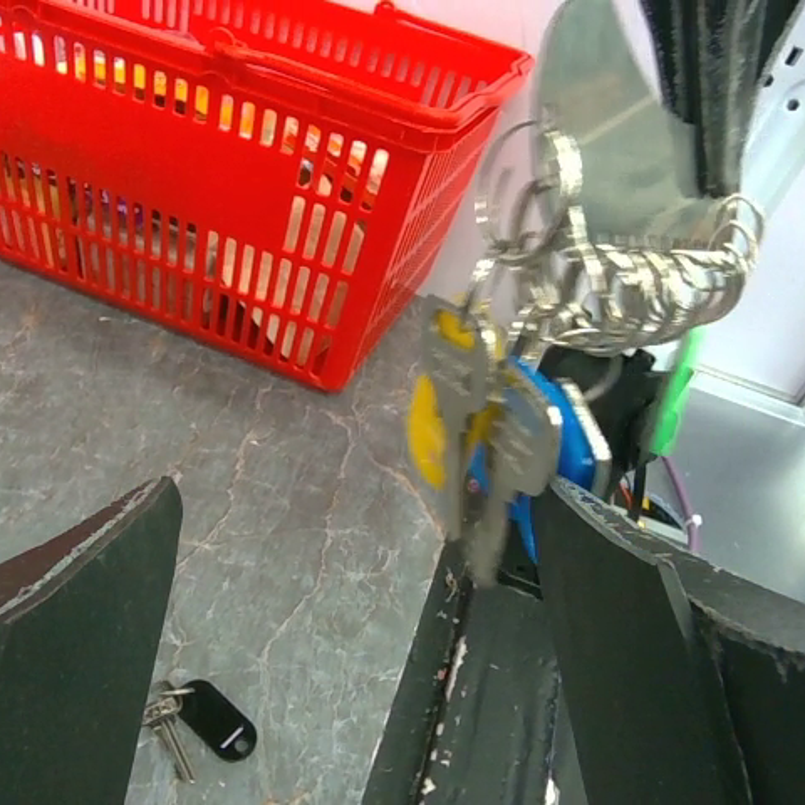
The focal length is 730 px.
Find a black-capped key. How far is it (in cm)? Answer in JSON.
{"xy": [213, 716], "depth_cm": 35.4}
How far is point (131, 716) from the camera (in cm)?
11.8
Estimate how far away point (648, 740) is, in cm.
9.1
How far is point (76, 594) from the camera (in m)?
0.094
